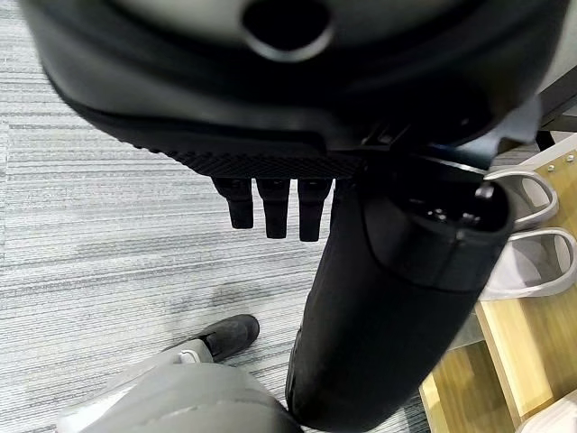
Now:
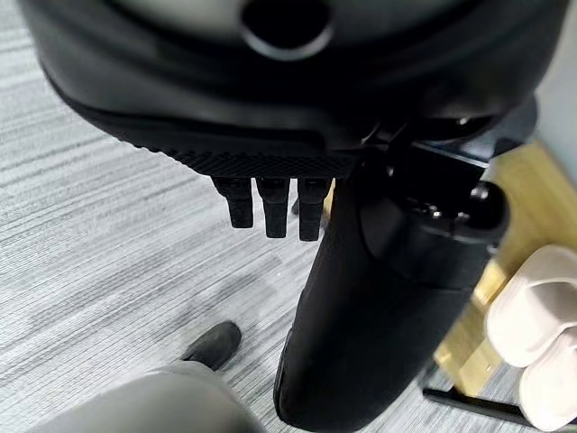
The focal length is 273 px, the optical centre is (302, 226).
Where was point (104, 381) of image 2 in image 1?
[114, 329]
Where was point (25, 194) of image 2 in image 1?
hidden
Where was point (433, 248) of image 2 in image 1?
on the gripper
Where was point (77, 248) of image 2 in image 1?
[146, 201]
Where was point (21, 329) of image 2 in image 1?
[69, 252]
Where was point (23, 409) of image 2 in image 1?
[35, 324]
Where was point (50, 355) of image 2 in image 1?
[82, 285]
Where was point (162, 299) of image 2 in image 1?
[195, 276]
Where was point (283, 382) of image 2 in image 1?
on the gripper
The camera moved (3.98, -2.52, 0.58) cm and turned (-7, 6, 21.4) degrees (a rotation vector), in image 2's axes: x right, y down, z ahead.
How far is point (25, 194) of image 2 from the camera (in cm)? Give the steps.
In image 1: hidden, so can't triangulate
Estimated depth ~ 48.8 cm
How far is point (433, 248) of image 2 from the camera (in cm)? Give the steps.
In image 1: it moves with the camera, so can't triangulate
Estimated depth ~ 4.9 cm
